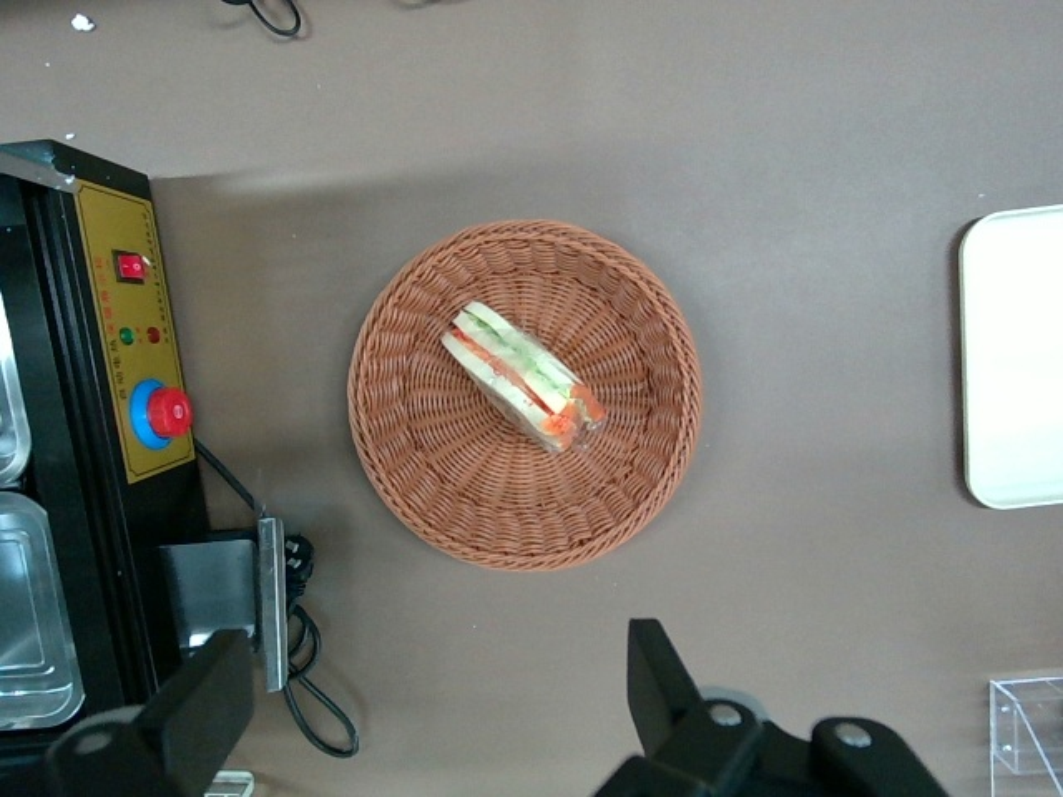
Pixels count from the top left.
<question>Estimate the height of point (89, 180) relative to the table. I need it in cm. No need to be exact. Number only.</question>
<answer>10</answer>
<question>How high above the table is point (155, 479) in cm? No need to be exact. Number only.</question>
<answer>8</answer>
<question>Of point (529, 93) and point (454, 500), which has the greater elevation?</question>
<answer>point (454, 500)</answer>
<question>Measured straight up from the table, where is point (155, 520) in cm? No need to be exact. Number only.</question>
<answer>9</answer>
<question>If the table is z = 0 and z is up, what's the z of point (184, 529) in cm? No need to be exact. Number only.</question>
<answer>5</answer>
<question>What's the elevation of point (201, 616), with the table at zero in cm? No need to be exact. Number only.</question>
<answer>7</answer>
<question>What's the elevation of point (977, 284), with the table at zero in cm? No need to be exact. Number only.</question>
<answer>0</answer>
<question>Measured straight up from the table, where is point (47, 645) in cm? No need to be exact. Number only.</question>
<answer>12</answer>
